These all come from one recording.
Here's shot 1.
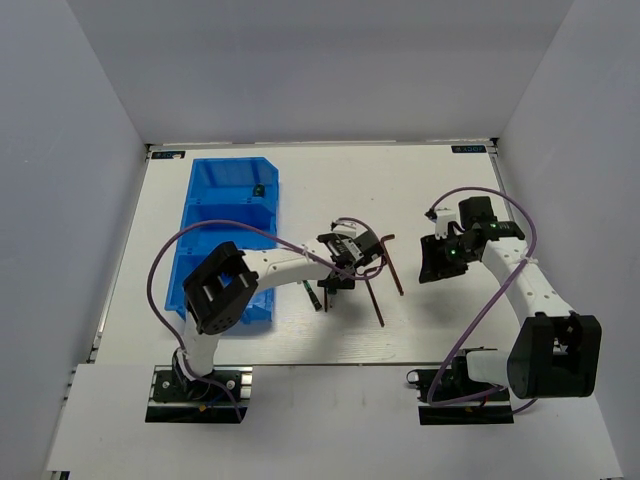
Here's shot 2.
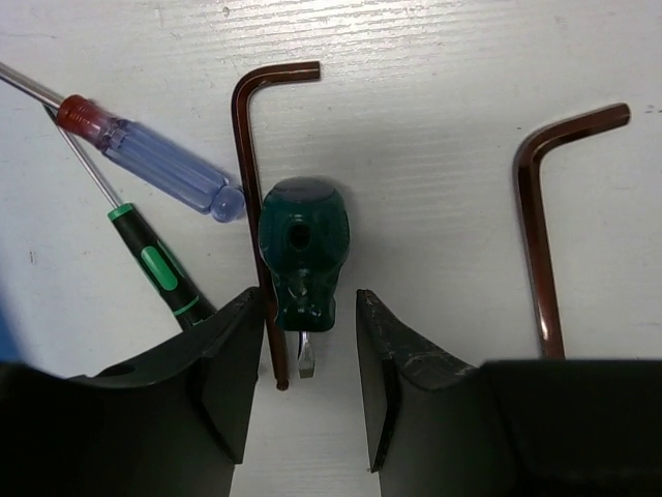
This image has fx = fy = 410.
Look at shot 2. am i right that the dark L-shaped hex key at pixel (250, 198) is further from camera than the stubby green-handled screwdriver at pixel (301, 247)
yes
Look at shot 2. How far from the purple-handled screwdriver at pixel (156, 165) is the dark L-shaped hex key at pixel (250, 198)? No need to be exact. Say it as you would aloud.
four centimetres
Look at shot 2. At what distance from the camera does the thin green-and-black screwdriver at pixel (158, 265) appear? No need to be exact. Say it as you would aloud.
seventeen centimetres
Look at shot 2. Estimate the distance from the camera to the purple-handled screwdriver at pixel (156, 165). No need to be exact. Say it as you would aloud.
fifteen centimetres
